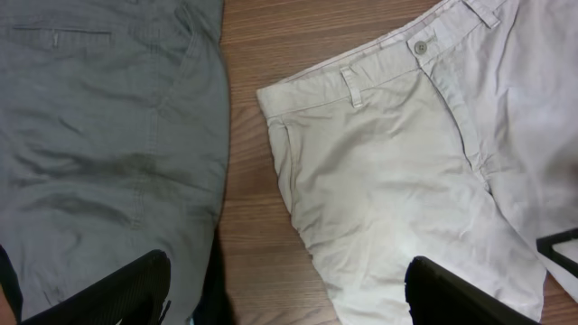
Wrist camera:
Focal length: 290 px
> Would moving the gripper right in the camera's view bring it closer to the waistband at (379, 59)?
Yes
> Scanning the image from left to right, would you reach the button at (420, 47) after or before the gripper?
After
